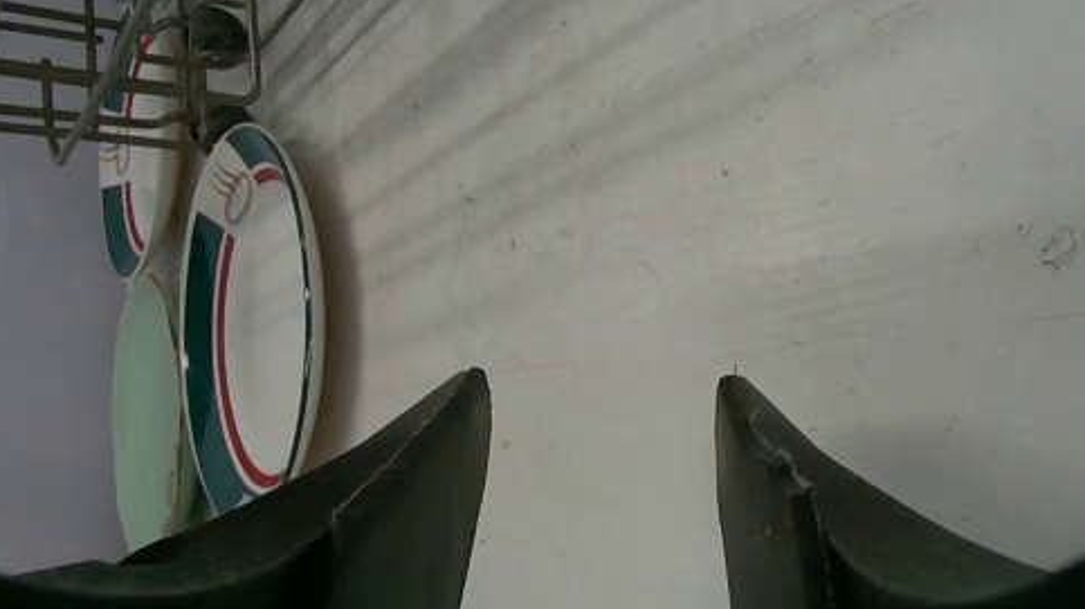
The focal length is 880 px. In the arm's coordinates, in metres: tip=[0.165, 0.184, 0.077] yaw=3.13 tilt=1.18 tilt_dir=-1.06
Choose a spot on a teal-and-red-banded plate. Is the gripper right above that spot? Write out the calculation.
Teal-and-red-banded plate: pixel (250, 308)
Spot straight below the gripper: (843, 386)
Error right in the picture ~ -0.377 m
Error up in the picture ~ 0.024 m
Picture right, in the arm's axes = (cos(yaw), sin(yaw)) = (cos(3.13), sin(3.13)) = (-1.000, 0.012)
Picture up, in the arm's axes = (-sin(yaw), cos(yaw)) = (-0.012, -1.000)
Move = error right * picture right + error up * picture up = -0.377 * (-1.000, 0.012) + 0.024 * (-0.012, -1.000) = (0.377, -0.029) m
Goal = tip + move = (0.165, 0.184) + (0.377, -0.029) = (0.542, 0.155) m
Length of the move = sqrt(0.377**2 + (-0.029)**2) = 0.378 m
Lined up (within 0.02 m)? 0.378 >= 0.02, so no
